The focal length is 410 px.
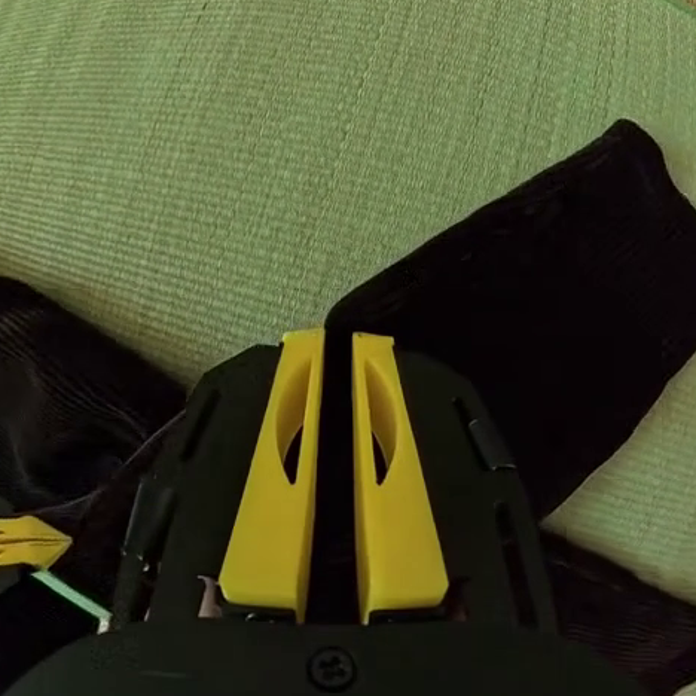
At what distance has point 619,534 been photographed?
0.28 m

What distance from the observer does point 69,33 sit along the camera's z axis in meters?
0.29

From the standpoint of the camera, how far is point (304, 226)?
0.29m

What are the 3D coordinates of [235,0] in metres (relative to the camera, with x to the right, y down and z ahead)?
(-0.094, -0.299, 0.277)

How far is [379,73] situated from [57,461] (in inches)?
15.96

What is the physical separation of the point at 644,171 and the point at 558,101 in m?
0.09

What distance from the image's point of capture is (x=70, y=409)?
278 millimetres

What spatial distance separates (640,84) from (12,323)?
56.0 centimetres

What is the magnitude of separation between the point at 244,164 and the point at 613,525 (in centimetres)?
40.3

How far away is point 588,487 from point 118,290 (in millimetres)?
403

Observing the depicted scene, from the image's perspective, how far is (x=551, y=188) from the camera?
0.865 ft

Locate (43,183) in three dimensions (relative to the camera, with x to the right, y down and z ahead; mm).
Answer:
(-284, -155, 309)

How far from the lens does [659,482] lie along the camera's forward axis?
0.889ft

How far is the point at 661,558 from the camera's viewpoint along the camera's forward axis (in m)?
0.27

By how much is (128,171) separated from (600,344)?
0.39 metres

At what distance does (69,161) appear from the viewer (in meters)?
0.30

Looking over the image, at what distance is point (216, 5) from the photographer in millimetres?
278

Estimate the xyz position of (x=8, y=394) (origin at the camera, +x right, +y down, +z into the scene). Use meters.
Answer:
(-0.299, 0.041, 0.291)
